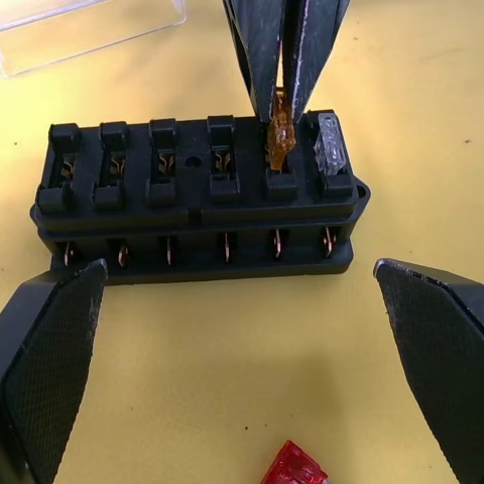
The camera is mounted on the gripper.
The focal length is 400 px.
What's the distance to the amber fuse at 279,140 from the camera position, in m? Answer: Roughly 0.111 meters.
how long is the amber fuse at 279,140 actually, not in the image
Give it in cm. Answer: Roughly 2.3 centimeters.
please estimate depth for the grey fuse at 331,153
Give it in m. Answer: Roughly 0.117 meters.
